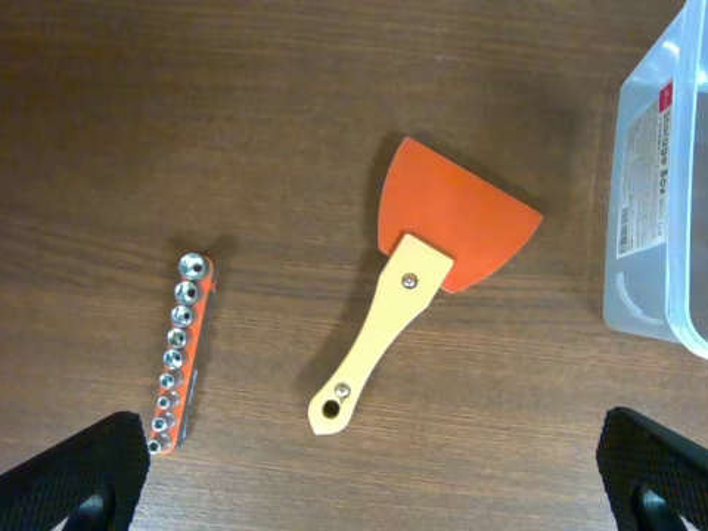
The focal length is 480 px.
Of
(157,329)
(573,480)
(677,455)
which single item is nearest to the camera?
(677,455)

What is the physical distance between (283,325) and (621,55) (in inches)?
11.15

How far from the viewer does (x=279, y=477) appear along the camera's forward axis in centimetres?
29.1

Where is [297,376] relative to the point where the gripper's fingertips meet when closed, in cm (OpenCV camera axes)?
(-3.8, 3.5, 20.3)

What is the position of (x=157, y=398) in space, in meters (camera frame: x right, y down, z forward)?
(-0.123, 0.083, 0.303)

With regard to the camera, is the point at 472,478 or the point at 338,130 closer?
the point at 472,478

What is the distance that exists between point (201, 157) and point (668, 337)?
11.28 inches

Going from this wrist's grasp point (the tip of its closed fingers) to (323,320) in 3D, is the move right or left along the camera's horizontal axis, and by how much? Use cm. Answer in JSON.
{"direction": "left", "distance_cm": 2.2}

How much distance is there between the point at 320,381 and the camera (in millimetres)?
296

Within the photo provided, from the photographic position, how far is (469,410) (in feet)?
0.941

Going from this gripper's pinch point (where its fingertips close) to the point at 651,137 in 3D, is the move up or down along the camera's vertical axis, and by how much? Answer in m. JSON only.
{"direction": "up", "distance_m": 0.099}

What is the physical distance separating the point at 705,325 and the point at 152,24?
1.358 ft

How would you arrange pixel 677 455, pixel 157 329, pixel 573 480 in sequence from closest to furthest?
1. pixel 677 455
2. pixel 573 480
3. pixel 157 329

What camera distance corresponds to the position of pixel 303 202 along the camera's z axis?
31.2 centimetres

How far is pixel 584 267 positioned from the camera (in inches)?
11.50

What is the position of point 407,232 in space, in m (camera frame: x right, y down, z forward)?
(0.033, -0.020, 0.290)

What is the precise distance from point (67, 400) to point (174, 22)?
0.261 meters

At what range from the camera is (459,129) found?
1.017 ft

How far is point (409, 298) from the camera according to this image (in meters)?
0.283

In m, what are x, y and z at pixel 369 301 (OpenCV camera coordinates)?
(0.010, 0.022, 0.300)

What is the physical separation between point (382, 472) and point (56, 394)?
8.30 inches

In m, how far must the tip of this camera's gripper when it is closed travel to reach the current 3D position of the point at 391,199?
0.213

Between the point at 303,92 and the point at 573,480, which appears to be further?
the point at 303,92

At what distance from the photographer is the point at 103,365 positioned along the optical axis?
0.309m

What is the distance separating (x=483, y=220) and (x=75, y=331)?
26.7cm

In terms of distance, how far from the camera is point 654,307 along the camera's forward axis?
21.2 centimetres
